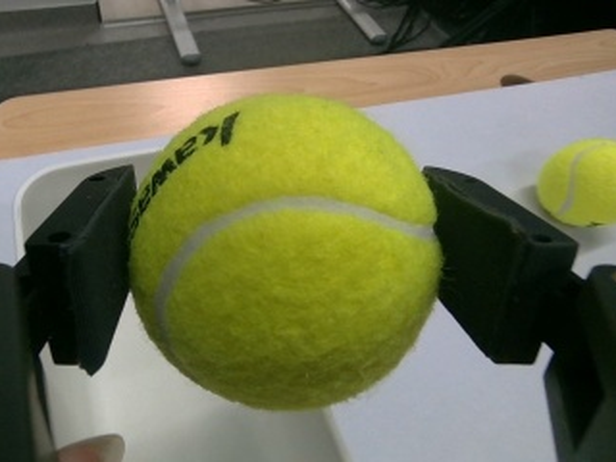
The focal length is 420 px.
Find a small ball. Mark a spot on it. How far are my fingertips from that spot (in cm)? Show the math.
Where the fingertips would meet: pixel (268, 212), depth: about 10.8 cm
Small ball: pixel (593, 183), depth: about 29.2 cm
Ahead = object depth - fingertip depth = 29.2 - 10.8 = 18.4 cm
Right of the fingertips: about 23.8 cm
Down from the fingertips: about -2.9 cm
Distance = sqrt(ahead^2 + right^2 + down^2) = sqrt(18.4^2 + 23.8^2 + (-2.9)^2) = 30.2 cm
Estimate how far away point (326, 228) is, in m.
0.074
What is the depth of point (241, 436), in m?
0.220
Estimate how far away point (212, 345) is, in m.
0.080
